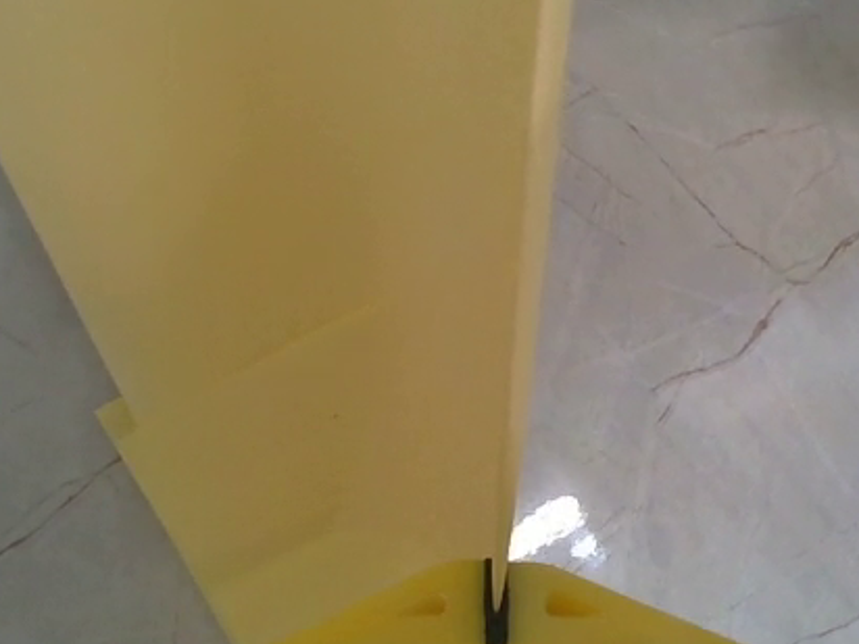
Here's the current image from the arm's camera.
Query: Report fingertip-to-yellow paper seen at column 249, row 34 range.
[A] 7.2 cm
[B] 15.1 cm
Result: A
